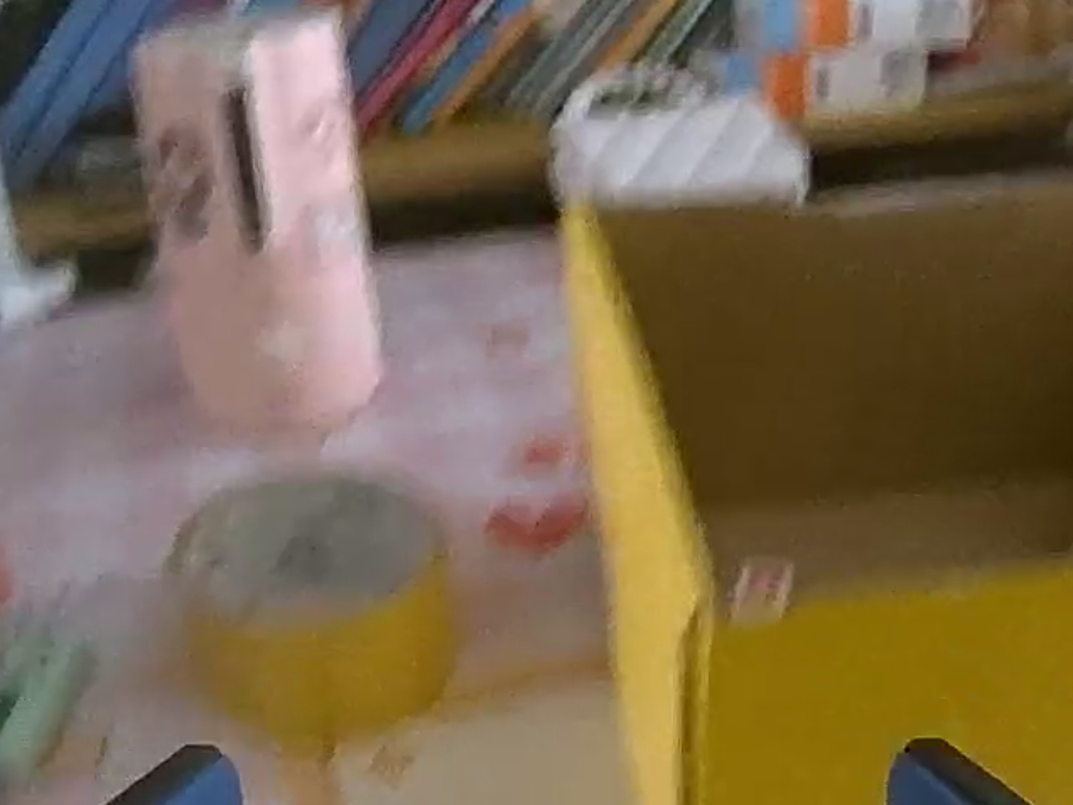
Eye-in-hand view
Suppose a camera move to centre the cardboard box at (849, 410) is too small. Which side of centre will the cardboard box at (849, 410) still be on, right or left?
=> Right
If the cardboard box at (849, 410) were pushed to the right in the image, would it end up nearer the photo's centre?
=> No
